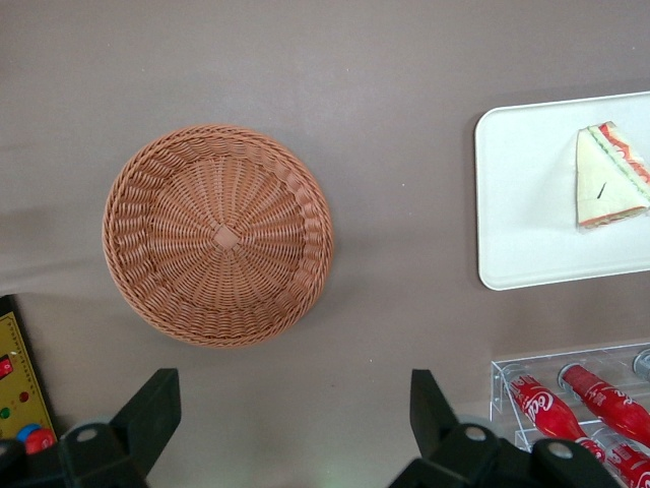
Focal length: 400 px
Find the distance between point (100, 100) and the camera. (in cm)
51.0 cm
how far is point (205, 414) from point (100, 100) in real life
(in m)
0.477 m
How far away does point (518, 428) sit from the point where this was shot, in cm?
64.5 cm
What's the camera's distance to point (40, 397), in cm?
57.1 cm
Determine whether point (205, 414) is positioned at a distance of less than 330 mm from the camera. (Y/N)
N
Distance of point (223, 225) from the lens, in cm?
54.0 cm
